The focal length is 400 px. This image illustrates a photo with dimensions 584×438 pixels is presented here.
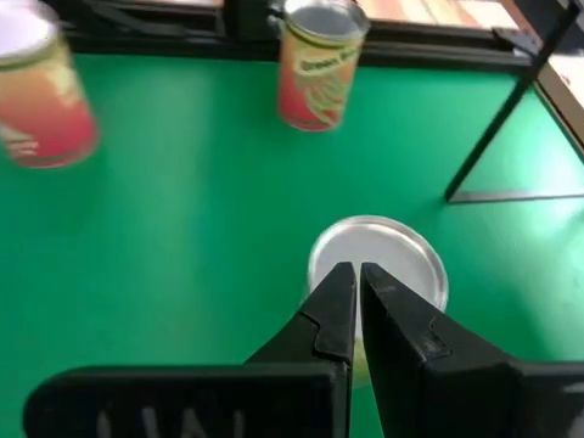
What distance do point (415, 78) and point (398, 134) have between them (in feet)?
0.30

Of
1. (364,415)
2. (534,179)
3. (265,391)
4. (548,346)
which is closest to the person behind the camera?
(265,391)

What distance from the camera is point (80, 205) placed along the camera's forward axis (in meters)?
0.28

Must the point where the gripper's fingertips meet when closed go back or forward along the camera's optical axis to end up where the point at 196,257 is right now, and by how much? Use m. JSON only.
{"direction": "forward", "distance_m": 0.163}

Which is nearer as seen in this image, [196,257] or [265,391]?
[265,391]

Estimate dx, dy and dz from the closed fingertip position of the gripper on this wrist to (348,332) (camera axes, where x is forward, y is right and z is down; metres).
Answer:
(-0.039, -0.010, 0.001)

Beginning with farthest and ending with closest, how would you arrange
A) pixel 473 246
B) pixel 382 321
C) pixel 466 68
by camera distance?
pixel 466 68 > pixel 473 246 > pixel 382 321

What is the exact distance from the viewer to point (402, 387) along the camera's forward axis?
0.222 feet

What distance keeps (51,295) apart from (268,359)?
9.18 inches

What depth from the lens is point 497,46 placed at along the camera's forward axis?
17.77 inches

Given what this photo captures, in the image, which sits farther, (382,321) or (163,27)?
(163,27)

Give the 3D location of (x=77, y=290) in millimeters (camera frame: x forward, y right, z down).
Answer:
(250, -129, 43)

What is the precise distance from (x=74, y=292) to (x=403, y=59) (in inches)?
14.36

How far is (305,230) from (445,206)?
122mm

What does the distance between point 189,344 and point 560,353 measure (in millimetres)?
250

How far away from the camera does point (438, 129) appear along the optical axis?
1.214ft

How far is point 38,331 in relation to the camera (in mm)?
235

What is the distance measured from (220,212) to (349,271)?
20.5 cm

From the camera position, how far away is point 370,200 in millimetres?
314

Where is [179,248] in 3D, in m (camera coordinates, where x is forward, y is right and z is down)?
(0.273, -0.074, 0.020)

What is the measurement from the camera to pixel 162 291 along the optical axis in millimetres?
256

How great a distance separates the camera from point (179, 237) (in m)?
0.28

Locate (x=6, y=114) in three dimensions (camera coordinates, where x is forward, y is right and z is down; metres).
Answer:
(0.265, -0.179, -0.066)

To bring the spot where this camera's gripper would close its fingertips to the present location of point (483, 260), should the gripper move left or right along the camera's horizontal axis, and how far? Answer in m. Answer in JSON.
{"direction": "right", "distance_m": 0.128}

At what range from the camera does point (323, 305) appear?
0.08 m

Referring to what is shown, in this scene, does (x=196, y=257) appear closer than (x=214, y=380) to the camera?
No

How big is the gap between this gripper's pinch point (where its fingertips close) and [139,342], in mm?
177
